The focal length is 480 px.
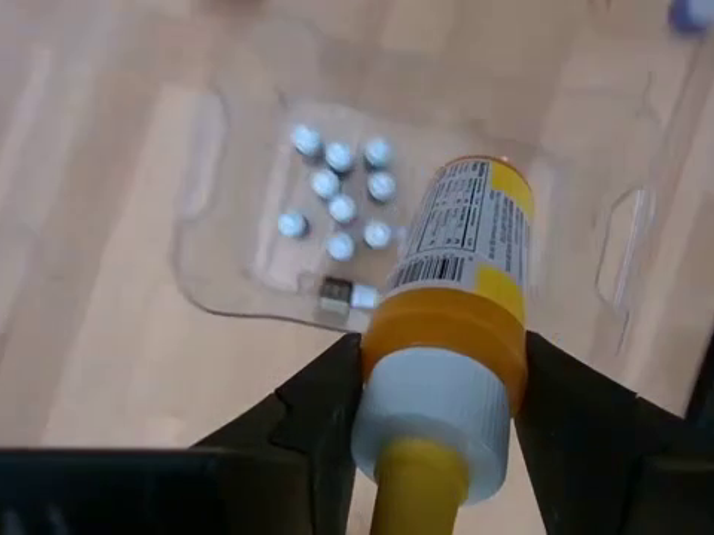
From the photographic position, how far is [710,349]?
1.335ft

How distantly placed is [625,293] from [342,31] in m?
0.325

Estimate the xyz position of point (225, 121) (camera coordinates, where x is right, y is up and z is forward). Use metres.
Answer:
(-0.104, 0.116, 0.386)

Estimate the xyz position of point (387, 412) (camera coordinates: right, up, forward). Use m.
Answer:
(0.005, -0.023, 0.078)

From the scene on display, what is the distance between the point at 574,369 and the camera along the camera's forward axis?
8.2cm

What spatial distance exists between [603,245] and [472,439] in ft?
1.266

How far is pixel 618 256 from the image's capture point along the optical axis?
15.97 inches

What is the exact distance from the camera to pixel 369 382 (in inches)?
3.38

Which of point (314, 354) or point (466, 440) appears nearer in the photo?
point (466, 440)

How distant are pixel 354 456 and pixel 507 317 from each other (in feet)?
0.126

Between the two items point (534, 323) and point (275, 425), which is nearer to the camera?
point (275, 425)

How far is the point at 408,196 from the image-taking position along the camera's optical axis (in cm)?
39.4

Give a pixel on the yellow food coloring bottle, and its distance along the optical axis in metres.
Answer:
(451,303), 0.090 metres

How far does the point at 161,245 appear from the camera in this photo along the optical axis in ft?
1.248

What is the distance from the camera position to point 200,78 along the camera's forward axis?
1.267 ft

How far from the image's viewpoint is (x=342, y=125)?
39.2 centimetres

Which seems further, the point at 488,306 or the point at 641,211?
the point at 641,211

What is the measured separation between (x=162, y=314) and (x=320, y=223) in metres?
0.141
